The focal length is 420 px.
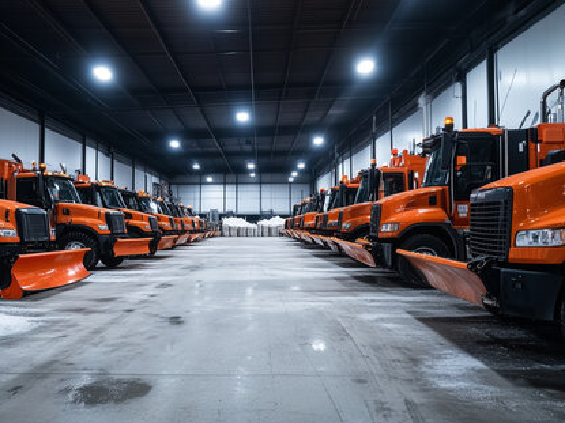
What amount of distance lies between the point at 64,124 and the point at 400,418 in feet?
77.2

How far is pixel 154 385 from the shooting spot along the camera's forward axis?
3021 mm

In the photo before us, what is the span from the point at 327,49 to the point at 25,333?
1343 cm

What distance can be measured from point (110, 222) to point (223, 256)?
5.81 m

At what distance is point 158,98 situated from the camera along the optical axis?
19525mm

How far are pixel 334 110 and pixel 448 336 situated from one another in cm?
1983

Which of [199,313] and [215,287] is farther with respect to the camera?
[215,287]

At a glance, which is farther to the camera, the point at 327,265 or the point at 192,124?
the point at 192,124

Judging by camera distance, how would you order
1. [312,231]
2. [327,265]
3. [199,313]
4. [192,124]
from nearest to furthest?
[199,313] → [327,265] → [312,231] → [192,124]

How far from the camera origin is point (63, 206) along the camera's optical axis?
10.1 metres

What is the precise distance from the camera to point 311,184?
46.1m

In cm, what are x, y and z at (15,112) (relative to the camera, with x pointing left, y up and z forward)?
(1142, 425, 1732)

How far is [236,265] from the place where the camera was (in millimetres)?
12096

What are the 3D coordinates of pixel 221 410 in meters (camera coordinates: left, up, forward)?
(0.40, -1.27, 2.65)

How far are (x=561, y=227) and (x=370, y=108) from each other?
1984 cm

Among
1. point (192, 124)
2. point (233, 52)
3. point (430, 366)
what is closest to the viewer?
point (430, 366)

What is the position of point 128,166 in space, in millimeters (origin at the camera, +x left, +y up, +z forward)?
(12427, 3613, 33201)

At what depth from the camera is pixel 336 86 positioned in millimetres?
18949

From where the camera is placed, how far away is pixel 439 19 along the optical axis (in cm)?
1279

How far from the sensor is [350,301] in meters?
6.60

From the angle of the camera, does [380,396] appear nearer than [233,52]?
Yes

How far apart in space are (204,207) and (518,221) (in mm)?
43913

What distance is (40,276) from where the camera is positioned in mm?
6915
